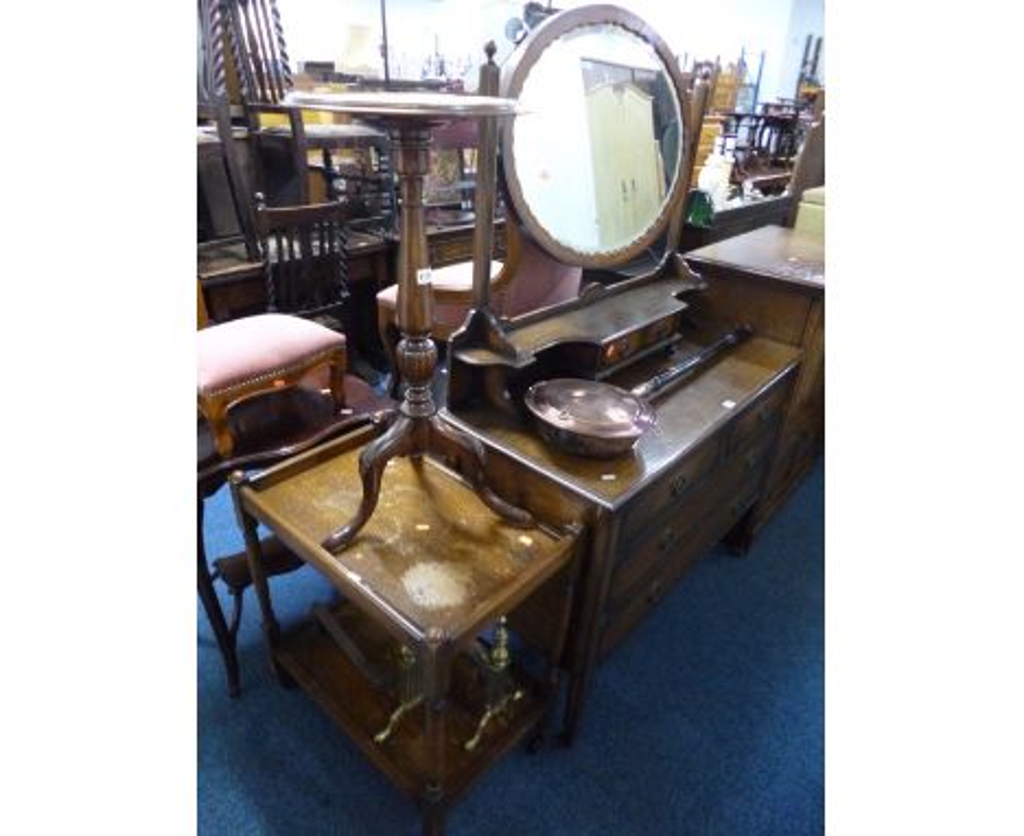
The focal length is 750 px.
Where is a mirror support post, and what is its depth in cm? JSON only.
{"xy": [484, 187], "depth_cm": 169.5}
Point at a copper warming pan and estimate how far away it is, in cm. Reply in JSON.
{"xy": [609, 405], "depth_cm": 187.0}
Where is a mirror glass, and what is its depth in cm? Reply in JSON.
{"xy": [598, 138], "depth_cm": 197.0}
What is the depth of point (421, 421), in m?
1.66
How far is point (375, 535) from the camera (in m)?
1.67
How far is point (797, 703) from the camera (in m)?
2.27
